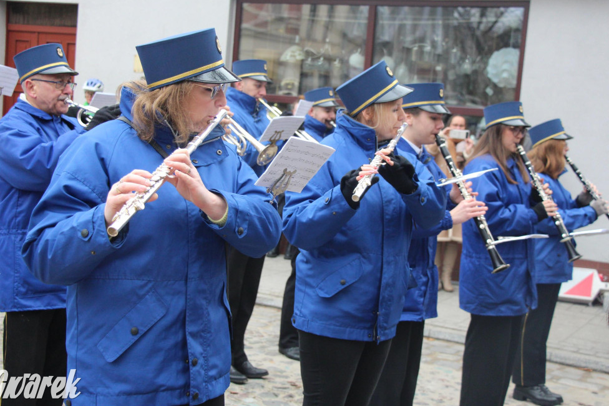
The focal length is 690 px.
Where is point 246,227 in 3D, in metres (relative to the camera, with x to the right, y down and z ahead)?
(-0.20, 0.08, 2.34)

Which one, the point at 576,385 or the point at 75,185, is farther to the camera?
the point at 576,385

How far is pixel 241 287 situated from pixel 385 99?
97.7 inches

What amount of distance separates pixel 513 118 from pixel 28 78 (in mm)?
2968

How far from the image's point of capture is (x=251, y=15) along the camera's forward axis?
10.1m

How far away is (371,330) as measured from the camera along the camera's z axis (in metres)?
3.12

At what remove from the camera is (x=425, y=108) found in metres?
4.14

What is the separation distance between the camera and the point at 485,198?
4258 mm

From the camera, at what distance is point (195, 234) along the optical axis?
2.33 metres

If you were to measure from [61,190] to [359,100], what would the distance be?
5.22ft

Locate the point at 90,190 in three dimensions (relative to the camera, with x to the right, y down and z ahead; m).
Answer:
(-0.69, -0.04, 2.24)

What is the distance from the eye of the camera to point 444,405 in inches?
199

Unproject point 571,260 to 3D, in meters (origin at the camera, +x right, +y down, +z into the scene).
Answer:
(2.06, 0.45, 5.38)

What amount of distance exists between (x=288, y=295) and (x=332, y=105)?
2.35 meters

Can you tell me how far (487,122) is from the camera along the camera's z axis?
182 inches

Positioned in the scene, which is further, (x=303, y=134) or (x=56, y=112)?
(x=303, y=134)

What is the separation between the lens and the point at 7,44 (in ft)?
38.6

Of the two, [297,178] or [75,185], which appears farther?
[297,178]

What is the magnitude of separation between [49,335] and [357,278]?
168 centimetres

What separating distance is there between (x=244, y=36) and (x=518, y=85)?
13.0ft

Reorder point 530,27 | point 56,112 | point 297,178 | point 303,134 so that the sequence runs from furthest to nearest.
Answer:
point 530,27 → point 303,134 → point 56,112 → point 297,178

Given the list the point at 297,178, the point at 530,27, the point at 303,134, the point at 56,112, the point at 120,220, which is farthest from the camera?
the point at 530,27

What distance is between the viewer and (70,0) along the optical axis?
11009 mm
